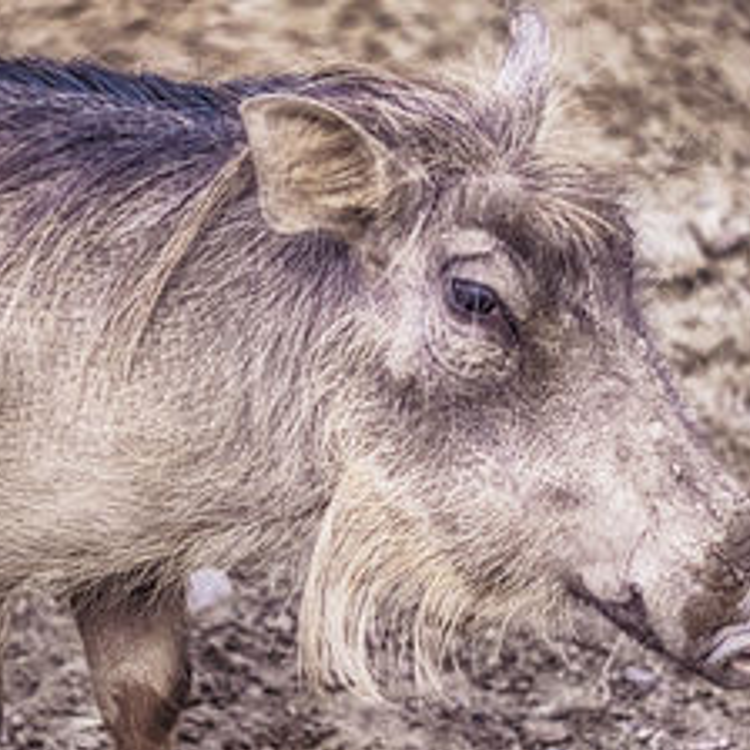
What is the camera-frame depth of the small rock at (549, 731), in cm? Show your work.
Edges: (521, 728), (571, 733)
Actual size across the view ≈ 9.6 cm
Size in the image = √((571 − 521)² + (733 − 728)²) = 50 px
Focal length ≈ 2010 px
Distance from the camera = focal length × actual size / size in the image = 2010 × 9.6 / 50 = 385.9 cm
